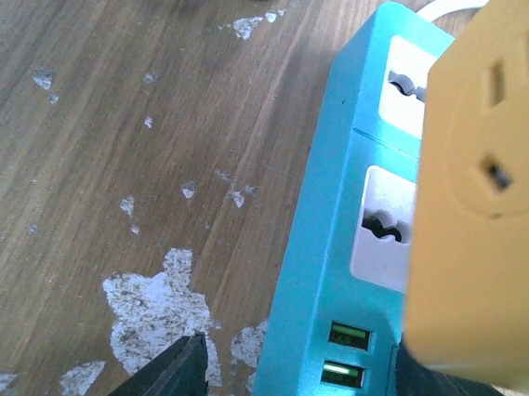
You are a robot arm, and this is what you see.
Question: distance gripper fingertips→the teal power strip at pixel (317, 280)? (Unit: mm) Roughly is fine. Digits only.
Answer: 21

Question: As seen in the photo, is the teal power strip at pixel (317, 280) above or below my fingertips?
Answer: above

